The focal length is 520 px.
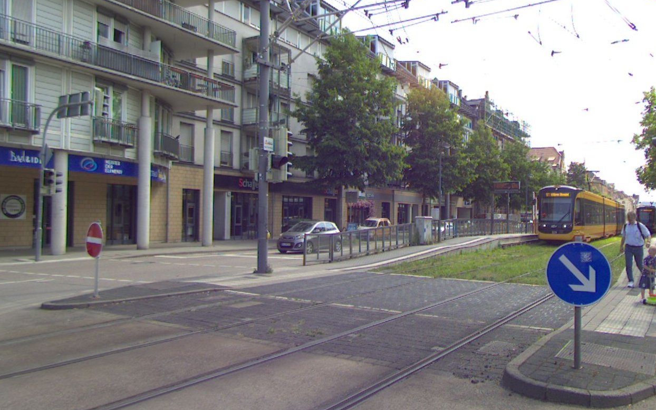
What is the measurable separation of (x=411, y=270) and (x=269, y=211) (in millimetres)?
22907

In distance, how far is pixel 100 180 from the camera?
26.5 metres

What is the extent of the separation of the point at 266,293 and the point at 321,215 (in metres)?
32.0

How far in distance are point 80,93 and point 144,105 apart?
634cm

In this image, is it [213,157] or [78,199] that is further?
[213,157]

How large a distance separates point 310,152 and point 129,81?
63.9 feet

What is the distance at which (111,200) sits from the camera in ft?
89.9

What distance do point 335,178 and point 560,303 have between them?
2855 centimetres

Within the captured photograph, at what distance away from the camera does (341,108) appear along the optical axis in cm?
3295

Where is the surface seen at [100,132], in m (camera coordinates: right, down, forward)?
(-9.22, -2.85, 22.08)

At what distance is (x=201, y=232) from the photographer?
27053 mm

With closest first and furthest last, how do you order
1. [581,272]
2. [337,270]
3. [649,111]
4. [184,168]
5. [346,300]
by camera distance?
[581,272] → [346,300] → [337,270] → [184,168] → [649,111]

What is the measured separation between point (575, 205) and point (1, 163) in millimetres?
28079

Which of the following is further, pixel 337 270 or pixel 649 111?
pixel 649 111

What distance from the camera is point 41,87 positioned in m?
20.3

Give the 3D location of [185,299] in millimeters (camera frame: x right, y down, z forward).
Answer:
(-2554, 1643, 9628)

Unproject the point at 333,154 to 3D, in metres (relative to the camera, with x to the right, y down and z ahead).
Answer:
(0.40, -3.01, 32.47)

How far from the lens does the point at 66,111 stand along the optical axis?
722 inches

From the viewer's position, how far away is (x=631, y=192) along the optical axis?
457 centimetres

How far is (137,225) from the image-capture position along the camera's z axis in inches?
942

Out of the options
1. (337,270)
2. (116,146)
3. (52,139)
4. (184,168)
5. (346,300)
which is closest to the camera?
(346,300)

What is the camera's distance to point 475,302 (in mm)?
9187

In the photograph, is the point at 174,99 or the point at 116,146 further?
the point at 174,99
